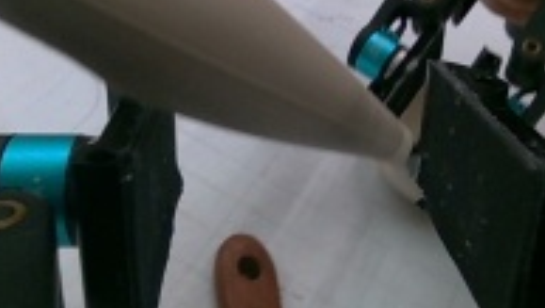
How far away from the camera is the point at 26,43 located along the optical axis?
30.5cm

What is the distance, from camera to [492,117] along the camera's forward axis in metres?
0.09

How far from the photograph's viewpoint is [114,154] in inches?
2.93

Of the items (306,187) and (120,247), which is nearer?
(120,247)

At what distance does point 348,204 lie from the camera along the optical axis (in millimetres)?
285

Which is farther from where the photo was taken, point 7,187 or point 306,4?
point 306,4

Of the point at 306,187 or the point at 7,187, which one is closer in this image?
the point at 7,187

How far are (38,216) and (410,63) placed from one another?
153mm

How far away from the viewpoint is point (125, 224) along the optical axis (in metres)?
0.08

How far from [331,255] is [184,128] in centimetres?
8.9

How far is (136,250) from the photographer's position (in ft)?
0.26

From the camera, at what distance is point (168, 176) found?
0.09 m

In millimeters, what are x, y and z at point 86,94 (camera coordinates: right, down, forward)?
(-90, -29, 292)

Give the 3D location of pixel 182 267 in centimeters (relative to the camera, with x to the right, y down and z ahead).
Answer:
(-3.6, 4.3, 24.4)

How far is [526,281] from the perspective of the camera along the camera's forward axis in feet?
0.26

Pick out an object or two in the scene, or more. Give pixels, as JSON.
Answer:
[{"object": "tan handle", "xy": [151, 24]}]

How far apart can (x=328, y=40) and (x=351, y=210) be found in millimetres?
125

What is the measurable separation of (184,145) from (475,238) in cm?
20.8
